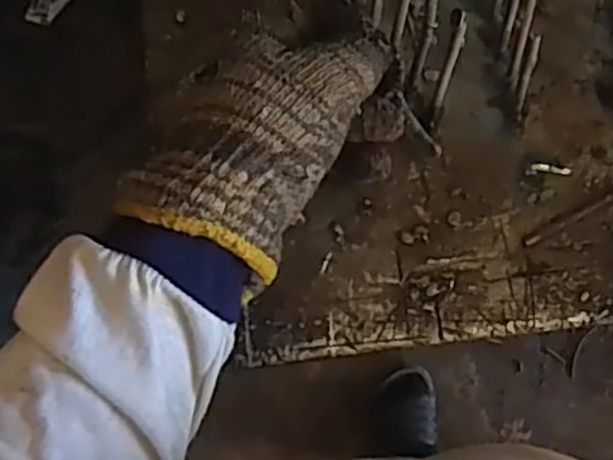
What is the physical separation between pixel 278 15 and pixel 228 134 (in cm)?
7.3

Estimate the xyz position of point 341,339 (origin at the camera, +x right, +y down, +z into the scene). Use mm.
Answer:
(20, 57, 409)

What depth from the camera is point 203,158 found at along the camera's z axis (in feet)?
1.07

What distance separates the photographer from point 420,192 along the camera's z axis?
41.9 cm

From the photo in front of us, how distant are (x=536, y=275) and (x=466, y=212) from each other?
0.169 ft

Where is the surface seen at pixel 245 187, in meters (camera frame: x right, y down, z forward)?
(-0.024, -0.018, 0.324)

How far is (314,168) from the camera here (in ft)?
1.12

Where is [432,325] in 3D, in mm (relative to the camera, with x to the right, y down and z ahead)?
(68, 50, 404)

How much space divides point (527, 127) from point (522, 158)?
18 millimetres

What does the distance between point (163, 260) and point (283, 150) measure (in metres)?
0.07

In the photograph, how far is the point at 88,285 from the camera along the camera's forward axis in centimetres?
31.8

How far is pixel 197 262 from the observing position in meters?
0.32

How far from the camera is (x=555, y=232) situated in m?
0.41

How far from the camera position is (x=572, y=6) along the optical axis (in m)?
0.43

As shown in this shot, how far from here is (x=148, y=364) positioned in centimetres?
31.7

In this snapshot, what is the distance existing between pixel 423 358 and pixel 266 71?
98.8 centimetres

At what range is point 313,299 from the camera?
0.41 m

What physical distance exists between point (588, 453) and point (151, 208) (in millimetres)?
1094
